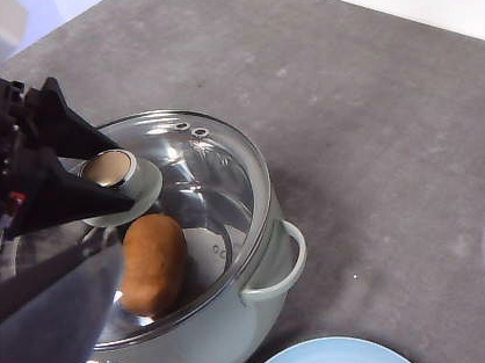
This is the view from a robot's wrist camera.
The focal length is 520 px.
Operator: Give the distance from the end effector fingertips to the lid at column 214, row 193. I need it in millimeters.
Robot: 415 millimeters away.
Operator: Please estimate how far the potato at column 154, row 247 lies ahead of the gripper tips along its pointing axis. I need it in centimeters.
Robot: About 27.5 centimeters, forward only.
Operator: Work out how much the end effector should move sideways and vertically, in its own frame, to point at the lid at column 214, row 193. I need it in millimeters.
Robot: Shift 95 millimeters left and 170 millimeters down.
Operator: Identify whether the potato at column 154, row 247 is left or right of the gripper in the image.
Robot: Left, as far as I can tell.
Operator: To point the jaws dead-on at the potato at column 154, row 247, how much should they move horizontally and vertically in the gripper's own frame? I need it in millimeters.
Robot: Move 132 millimeters left and 177 millimeters down.
